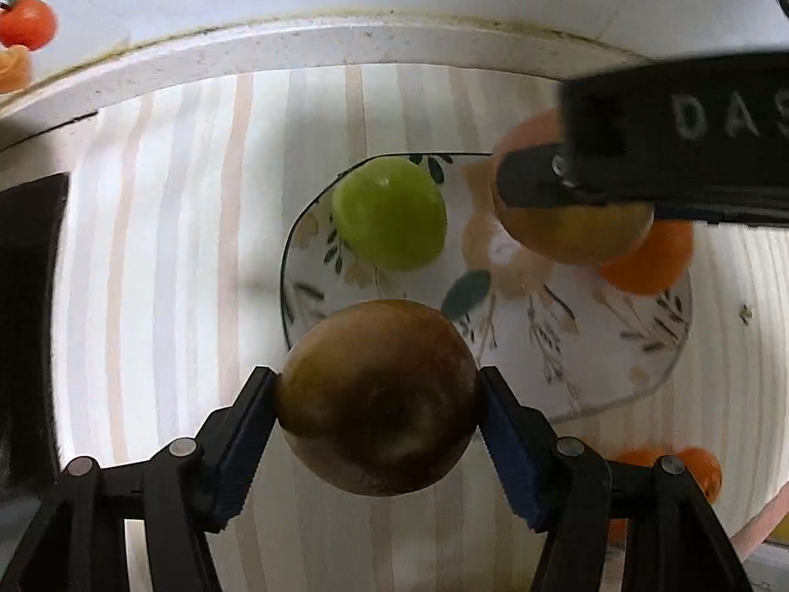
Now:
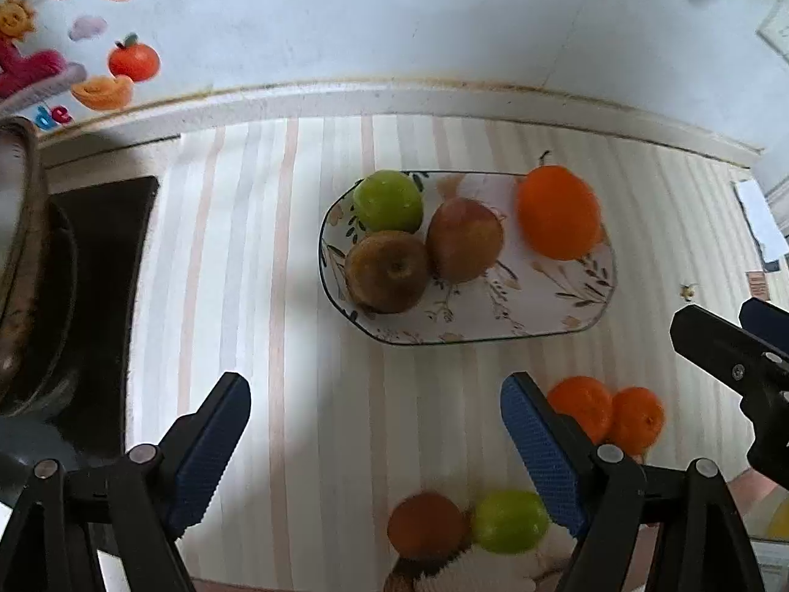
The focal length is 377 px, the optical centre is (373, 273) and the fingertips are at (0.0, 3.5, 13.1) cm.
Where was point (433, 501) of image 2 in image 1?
out of view
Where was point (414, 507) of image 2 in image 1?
out of view
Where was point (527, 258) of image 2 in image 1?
[588, 286]
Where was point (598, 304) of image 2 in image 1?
[670, 350]
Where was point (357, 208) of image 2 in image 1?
[339, 221]
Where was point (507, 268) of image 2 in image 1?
[562, 302]
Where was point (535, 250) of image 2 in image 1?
[601, 277]
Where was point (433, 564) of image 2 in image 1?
out of view
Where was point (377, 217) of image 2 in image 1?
[370, 239]
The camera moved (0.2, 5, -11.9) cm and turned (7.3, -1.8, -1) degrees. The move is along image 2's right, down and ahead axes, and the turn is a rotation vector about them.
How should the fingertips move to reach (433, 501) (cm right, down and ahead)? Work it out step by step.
In image 1: out of view, so can't triangulate
Depth by eye ≈ 23.2 cm
Right of the camera ≈ 4.3 cm
Down from the camera ≈ 16.4 cm
From the fingertips = (right, down, depth) − fingertips = (4.3, 16.4, 23.2) − (0.0, 3.5, 13.1) = (4.3, 12.9, 10.1) cm
Is that point where the fingertips would close? no
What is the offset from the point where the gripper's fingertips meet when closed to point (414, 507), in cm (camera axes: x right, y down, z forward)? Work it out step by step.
In image 1: out of view, so can't triangulate
Depth by eye ≈ 22.8 cm
Right of the camera ≈ 2.9 cm
Down from the camera ≈ 16.5 cm
From the fingertips = (right, down, depth) − fingertips = (2.9, 16.5, 22.8) − (0.0, 3.5, 13.1) = (2.9, 13.0, 9.7) cm
Is that point where the fingertips would close? no
